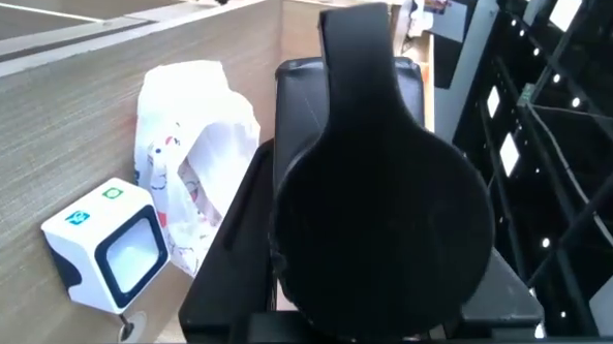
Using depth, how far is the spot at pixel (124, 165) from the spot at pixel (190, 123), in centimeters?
Close to 10 cm.
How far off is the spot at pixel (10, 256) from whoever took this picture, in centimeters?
That's 29 cm.
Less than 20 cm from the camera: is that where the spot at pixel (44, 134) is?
Nope
